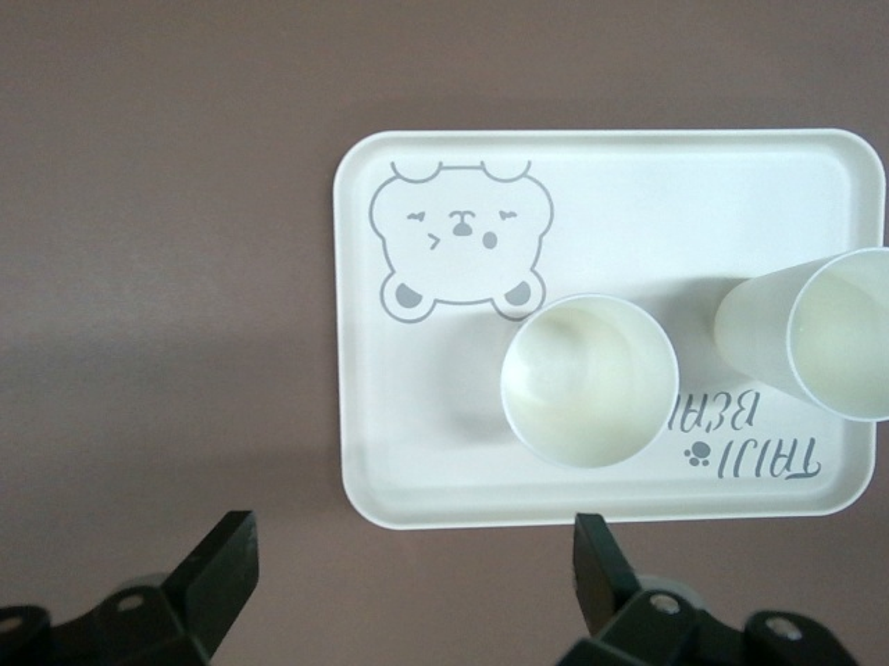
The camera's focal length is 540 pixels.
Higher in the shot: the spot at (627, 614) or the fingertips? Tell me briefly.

In the shot, the fingertips appear higher than the spot at (627, 614).

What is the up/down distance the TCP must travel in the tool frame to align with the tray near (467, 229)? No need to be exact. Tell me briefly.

4 inches up in the wrist view.

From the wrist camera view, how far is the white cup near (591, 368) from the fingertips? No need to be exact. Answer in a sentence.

It's 7 inches.

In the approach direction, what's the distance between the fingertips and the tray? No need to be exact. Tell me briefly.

Roughly 6 inches.

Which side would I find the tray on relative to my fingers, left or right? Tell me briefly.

My answer: right.

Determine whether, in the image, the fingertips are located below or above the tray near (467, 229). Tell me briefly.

The fingertips appear below the tray near (467, 229) in the image.

